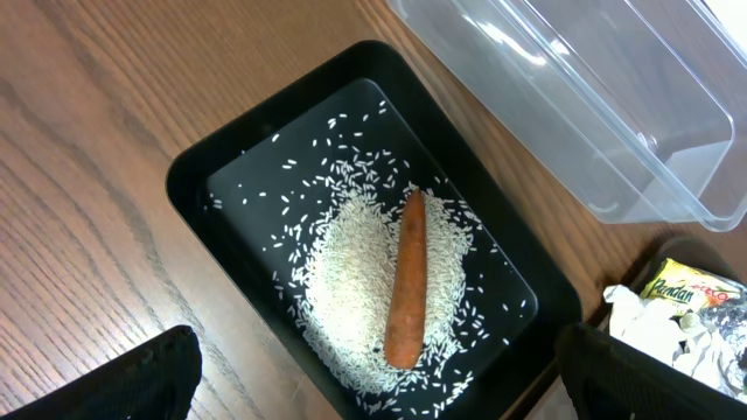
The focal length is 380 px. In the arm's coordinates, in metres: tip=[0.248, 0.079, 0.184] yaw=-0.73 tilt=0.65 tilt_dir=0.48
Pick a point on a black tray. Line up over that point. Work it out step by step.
Black tray: at (367, 77)
Where the gripper would land: (308, 292)
Offset right in the image ≈ 0.041 m
Offset up in the image ≈ 0.170 m
Image right, in the arm's axes = (cos(yaw), sin(yaw)) = (cos(-0.73), sin(-0.73)) = (0.745, -0.667)
Image up, in the arm's axes = (-sin(yaw), cos(yaw)) = (0.667, 0.745)
Move = offset right × image right + offset up × image up = 0.041 × (0.745, -0.667) + 0.170 × (0.667, 0.745) = (0.144, 0.099) m
New position = tip + move = (0.248, 0.079) + (0.144, 0.099) = (0.392, 0.178) m
Length of the move = √(0.144² + 0.099²) = 0.175 m
Lined up to begin with (within 0.02 m)? 0.175 ≥ 0.02, so no
